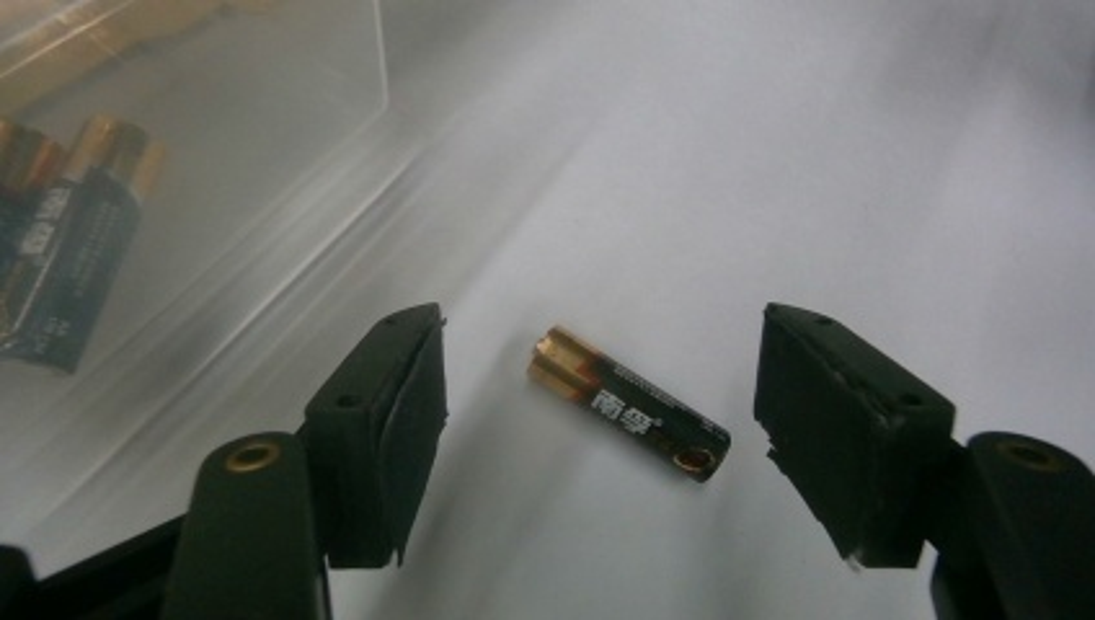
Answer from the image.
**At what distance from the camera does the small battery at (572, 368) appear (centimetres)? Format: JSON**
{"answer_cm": 13}

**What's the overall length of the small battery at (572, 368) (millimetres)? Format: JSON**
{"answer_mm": 50}

